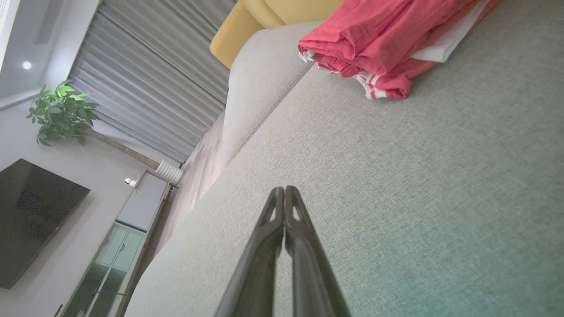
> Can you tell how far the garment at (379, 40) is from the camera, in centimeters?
16.1 cm
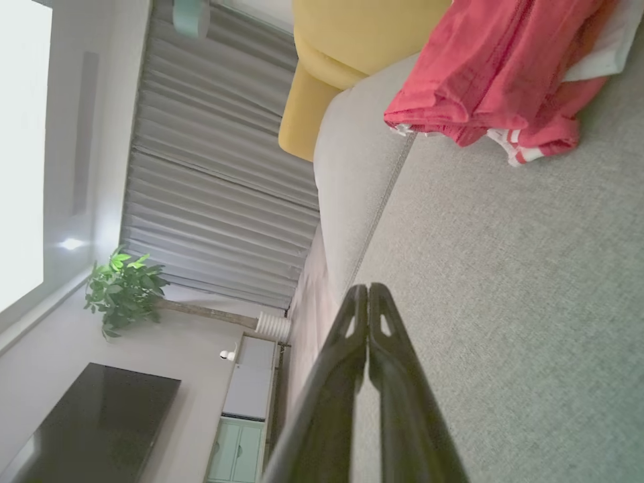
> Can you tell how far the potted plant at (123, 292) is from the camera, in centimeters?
324.4 cm
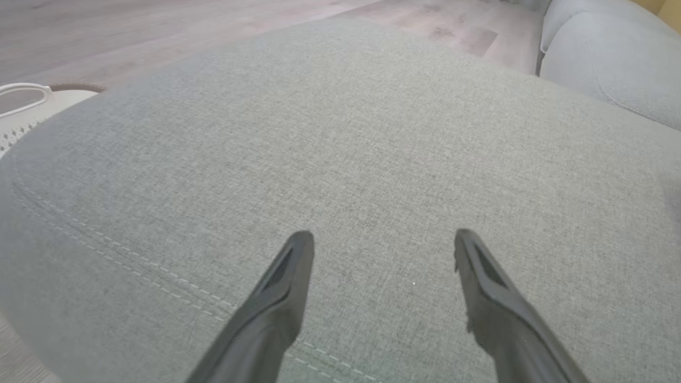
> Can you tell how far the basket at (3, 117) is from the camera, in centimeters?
63.0 cm
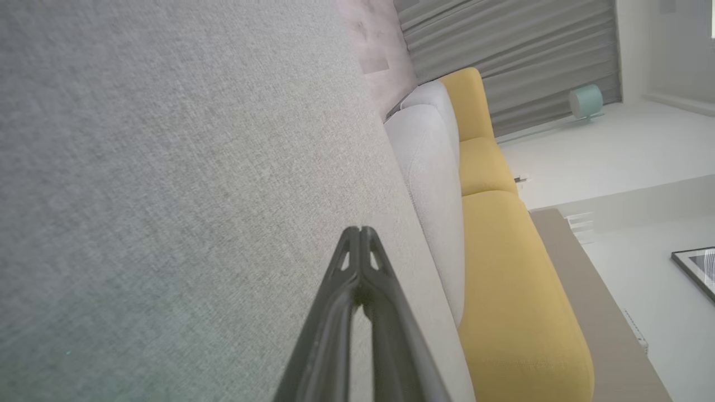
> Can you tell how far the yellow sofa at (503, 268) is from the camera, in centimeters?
106.8 cm
